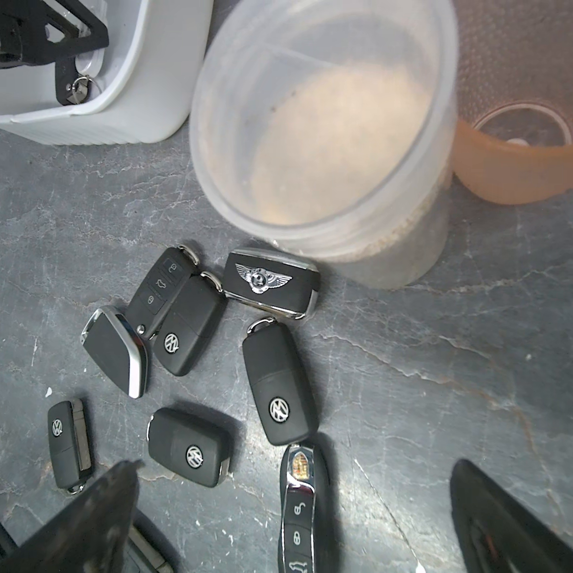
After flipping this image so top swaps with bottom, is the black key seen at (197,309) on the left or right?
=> left
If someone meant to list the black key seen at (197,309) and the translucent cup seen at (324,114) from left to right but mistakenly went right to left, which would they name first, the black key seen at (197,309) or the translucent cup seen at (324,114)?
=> the translucent cup
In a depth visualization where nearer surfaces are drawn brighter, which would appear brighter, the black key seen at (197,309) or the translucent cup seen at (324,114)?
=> the translucent cup
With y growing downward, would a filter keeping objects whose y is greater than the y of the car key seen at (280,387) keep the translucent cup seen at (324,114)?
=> no
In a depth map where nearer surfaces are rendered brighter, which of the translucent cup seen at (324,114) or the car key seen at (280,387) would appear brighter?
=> the translucent cup
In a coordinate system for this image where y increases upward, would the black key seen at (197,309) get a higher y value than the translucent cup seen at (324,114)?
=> no
